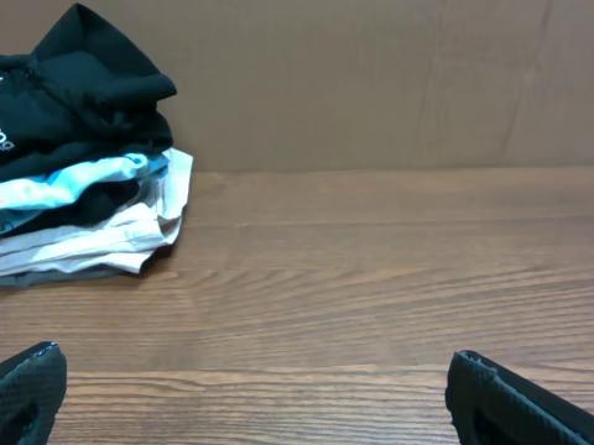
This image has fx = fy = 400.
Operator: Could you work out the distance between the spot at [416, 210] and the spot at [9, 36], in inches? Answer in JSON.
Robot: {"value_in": 22.3}
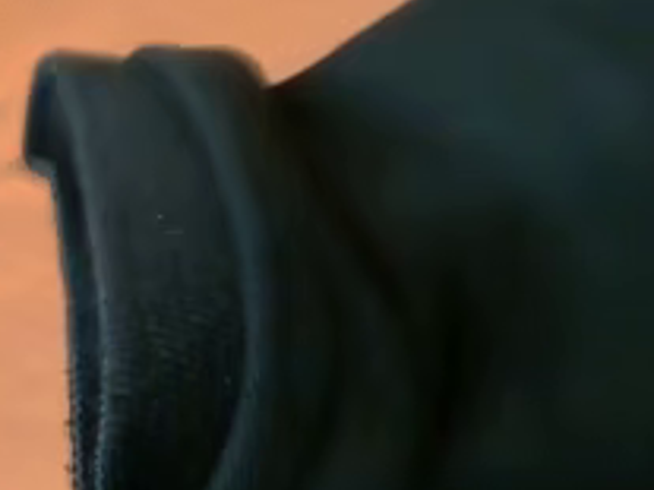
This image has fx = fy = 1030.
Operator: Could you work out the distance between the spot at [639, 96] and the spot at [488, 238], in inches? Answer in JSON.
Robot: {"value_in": 1.4}
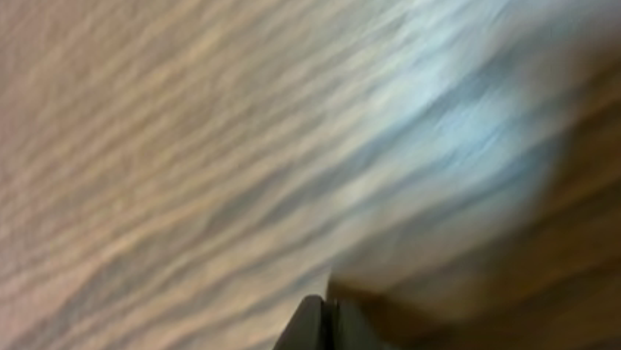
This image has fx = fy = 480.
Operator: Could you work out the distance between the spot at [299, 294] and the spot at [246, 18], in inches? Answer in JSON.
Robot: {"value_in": 2.4}
